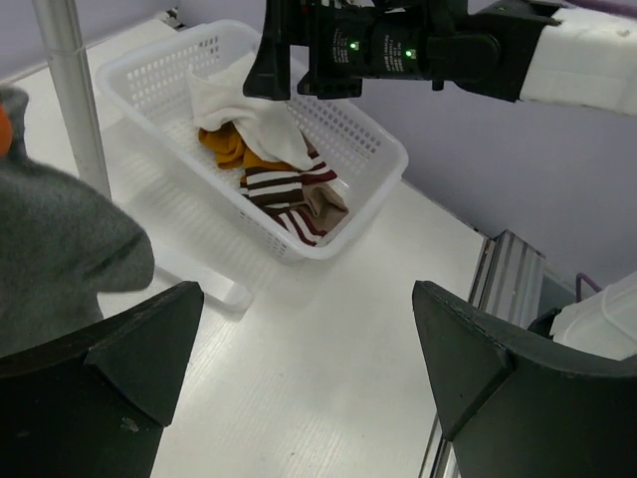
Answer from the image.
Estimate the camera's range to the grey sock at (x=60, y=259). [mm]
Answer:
The depth is 170 millimetres.
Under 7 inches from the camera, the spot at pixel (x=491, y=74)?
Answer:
No
